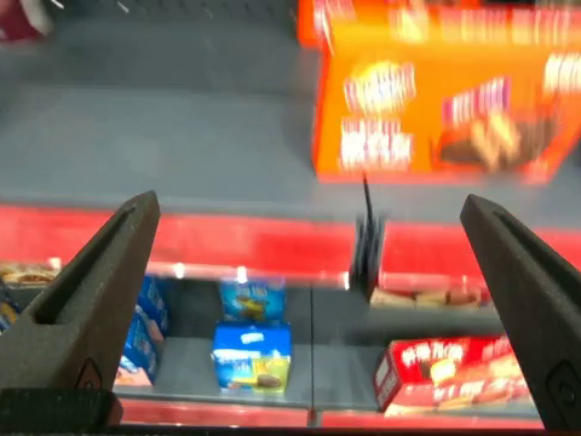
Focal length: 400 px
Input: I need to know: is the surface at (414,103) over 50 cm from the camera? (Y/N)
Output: N.
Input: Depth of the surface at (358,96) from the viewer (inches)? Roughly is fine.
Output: About 9 in.
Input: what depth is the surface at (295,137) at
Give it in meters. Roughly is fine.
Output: About 0.32 m.
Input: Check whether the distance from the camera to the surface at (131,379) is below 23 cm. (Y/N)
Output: N.
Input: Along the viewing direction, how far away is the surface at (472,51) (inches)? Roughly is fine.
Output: About 9 in.
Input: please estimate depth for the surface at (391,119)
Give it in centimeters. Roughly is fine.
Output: About 25 cm.
